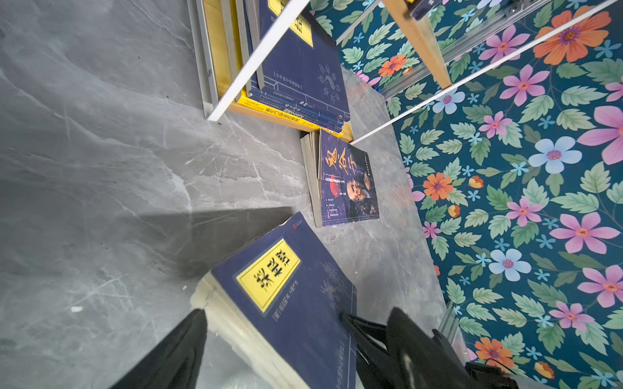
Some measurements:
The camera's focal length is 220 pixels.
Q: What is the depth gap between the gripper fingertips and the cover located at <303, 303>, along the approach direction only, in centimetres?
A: roughly 7 cm
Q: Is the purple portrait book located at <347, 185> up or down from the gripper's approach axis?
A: down
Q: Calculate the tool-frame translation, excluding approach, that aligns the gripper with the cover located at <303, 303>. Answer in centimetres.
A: right: 1 cm; down: 7 cm
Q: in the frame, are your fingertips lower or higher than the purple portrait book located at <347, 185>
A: lower
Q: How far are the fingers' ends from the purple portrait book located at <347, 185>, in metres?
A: roughly 0.34 m
